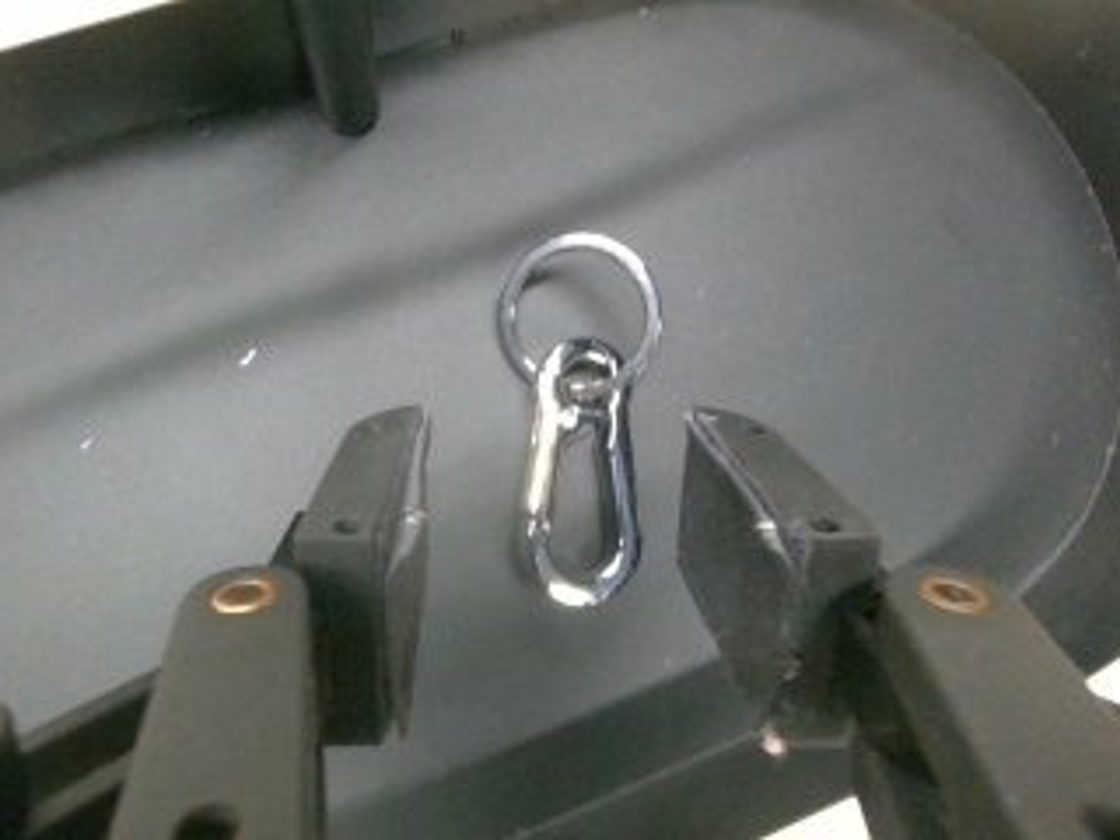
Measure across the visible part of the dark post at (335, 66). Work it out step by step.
Physical size ≈ 1.1 cm
Opposite edges: (310, 70), (373, 62)
Size in the image = √((373 − 310)² + (70 − 62)²) = 64 px
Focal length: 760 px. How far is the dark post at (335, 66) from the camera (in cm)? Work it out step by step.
Distance from the camera = focal length × physical size ÷ size in the image = 760 × 1.1 ÷ 64 = 13.1 cm
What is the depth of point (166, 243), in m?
0.14
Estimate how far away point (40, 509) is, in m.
0.14
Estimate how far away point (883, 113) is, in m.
0.16
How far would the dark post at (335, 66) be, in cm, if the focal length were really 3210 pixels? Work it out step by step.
Distance from the camera = focal length × physical size ÷ size in the image = 3210 × 1.1 ÷ 64 = 55.2 cm
